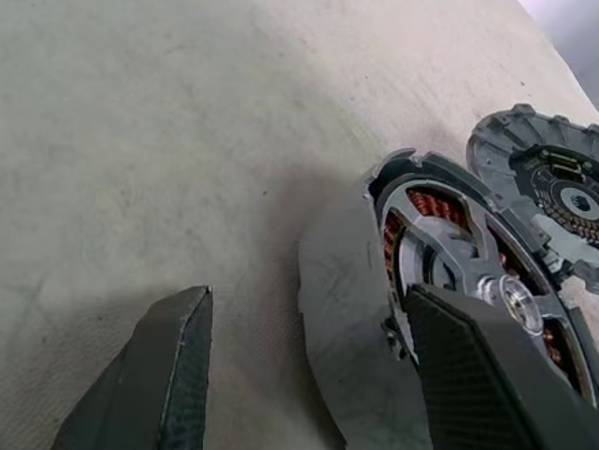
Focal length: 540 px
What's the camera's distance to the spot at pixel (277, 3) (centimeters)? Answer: 23.1 centimeters
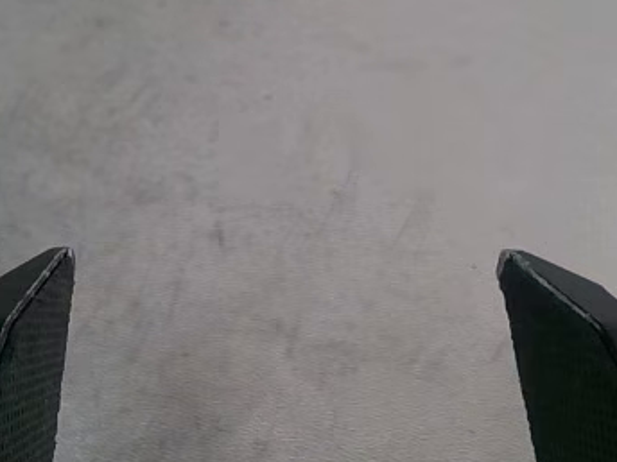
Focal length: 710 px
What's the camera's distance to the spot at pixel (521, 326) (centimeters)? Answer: 10.4 centimeters
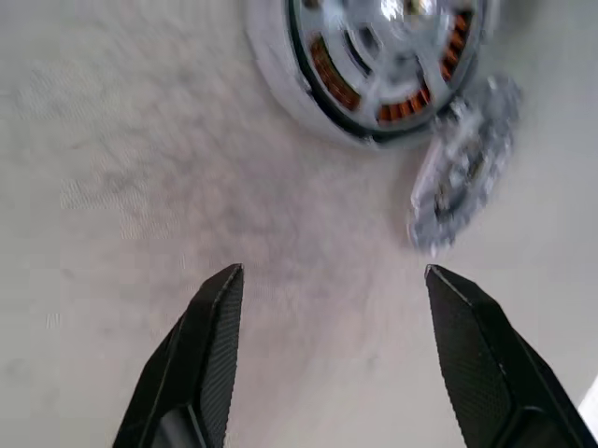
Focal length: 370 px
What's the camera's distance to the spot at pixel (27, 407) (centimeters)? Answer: 11.9 centimeters
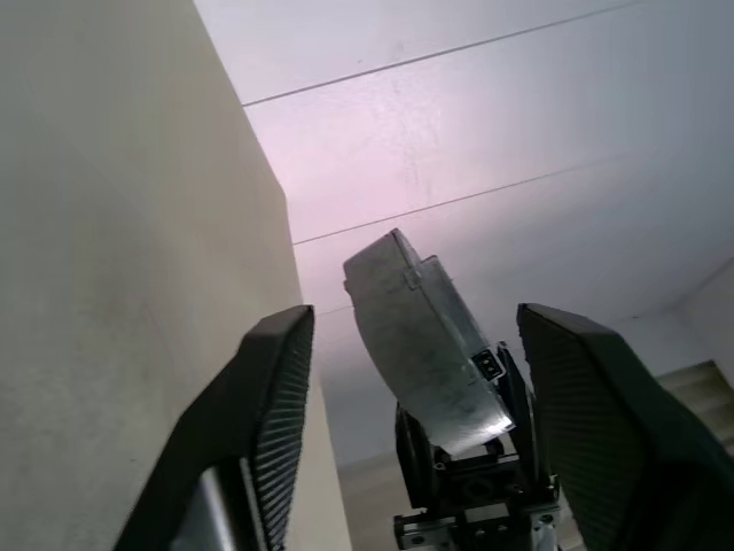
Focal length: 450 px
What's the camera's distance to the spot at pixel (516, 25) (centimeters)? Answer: 68.7 centimeters
